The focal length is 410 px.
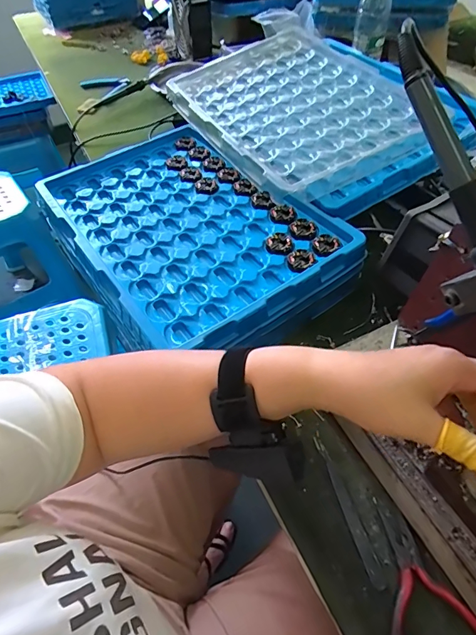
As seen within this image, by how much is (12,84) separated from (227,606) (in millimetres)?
1729

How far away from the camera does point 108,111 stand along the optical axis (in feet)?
2.762

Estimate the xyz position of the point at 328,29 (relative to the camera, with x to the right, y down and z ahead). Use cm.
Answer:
(19.1, -61.0, 83.2)

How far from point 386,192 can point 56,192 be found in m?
0.445

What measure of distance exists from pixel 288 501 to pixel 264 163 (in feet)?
1.305

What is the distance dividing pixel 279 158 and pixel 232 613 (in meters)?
0.540

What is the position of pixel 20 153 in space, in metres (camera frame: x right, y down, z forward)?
(-0.823, -0.619, 1.463)

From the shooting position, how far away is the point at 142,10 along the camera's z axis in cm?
122.7

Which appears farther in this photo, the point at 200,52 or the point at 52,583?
the point at 200,52

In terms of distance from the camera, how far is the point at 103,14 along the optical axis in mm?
1103

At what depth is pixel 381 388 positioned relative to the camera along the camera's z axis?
0.865 feet

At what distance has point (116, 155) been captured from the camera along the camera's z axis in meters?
0.603

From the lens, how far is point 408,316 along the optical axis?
40.5cm

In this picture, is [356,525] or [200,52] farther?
[200,52]

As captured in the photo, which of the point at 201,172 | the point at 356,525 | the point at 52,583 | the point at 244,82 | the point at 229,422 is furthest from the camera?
the point at 244,82

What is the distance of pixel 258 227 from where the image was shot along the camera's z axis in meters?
0.505

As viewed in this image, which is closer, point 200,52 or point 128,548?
point 128,548

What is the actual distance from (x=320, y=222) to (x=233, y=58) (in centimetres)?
39.8

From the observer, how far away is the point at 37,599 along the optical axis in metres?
0.231

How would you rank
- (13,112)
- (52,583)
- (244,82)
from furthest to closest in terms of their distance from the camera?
(13,112) → (244,82) → (52,583)

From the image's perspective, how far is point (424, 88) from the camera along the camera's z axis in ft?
0.713

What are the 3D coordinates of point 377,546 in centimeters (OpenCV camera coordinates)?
(11.1, 18.2, 34.9)

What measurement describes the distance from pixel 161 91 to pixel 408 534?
92.9 centimetres
